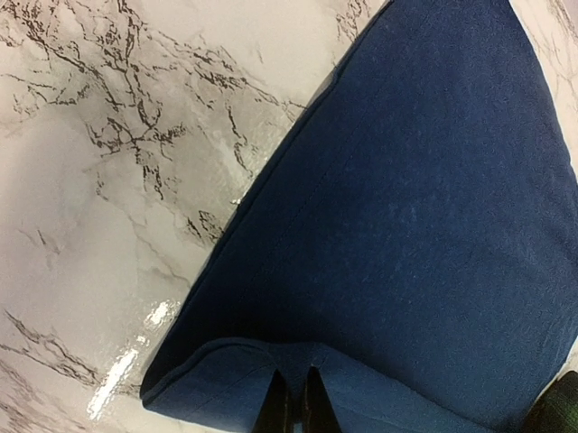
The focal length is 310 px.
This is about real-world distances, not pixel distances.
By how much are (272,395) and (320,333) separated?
7.9 cm

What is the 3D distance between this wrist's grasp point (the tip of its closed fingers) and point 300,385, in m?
0.01

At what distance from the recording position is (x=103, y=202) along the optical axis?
10.5 cm

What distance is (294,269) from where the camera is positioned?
0.445 ft

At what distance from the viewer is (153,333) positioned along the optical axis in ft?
0.41

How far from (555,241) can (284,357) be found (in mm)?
283

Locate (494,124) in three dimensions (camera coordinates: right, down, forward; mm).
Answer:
(127, -62, 158)

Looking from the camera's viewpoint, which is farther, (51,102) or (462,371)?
(462,371)

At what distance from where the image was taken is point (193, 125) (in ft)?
0.36

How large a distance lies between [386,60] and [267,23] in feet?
0.19

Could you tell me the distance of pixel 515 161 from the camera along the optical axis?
0.568 ft

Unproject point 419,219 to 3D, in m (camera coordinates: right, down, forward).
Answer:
(0.066, -0.002, 0.152)

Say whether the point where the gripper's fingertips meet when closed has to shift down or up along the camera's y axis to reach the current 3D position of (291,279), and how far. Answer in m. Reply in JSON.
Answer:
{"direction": "up", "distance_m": 0.028}

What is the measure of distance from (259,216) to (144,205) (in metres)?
0.05

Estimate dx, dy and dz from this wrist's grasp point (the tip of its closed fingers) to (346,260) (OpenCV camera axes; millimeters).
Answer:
(24, -35, 50)

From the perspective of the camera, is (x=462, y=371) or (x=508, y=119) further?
(x=462, y=371)

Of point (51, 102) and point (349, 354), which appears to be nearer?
point (51, 102)

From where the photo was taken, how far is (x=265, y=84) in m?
0.12

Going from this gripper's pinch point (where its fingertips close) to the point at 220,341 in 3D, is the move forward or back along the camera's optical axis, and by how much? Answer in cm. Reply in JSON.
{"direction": "forward", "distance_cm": 3.9}

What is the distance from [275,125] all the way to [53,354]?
0.508 feet

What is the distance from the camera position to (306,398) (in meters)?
0.07

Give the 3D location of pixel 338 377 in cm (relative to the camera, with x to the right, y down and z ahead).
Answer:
(2.5, 9.0, 16.1)

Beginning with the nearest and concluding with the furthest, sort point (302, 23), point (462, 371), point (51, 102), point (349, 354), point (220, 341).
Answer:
point (51, 102) → point (302, 23) → point (220, 341) → point (349, 354) → point (462, 371)

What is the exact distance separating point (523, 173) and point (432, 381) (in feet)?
0.56

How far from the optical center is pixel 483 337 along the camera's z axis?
0.21m

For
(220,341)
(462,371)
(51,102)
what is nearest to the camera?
(51,102)

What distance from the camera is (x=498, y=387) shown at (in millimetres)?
261
